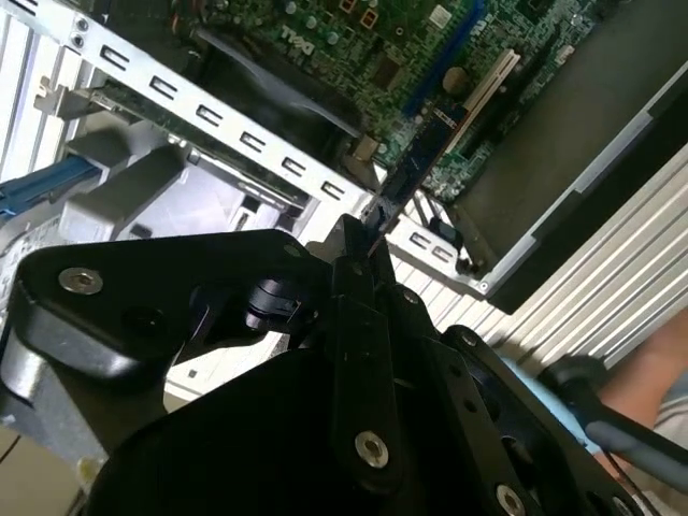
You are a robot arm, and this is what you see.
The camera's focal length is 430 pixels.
Operator: Is the spot at (603,455) less than 1000 millimeters from the camera?
Options: Yes | No
Robot: Yes
Operator: how far away is the ram at (421,156) from the spot at (658,160)
Options: 70 millimeters | 148 millimeters
Robot: 148 millimeters
Operator: Check if the spot at (135,407) is closer to camera than the ram at (421,156).
Options: Yes | No
Robot: Yes
Operator: the spot at (516,94) further than 200 millimeters from cam
Options: No | Yes
Robot: Yes
Operator: I wonder if the spot at (658,160) is further away from the camera than the spot at (281,359).
Options: Yes | No
Robot: Yes
Operator: What distance separates the spot at (600,217) from the camera?
Options: 219 millimeters | 140 millimeters
Robot: 219 millimeters
Operator: Please report the distance between the lens and the spot at (452,216).
Options: 364 millimeters | 170 millimeters | 249 millimeters | 533 millimeters
Robot: 364 millimeters
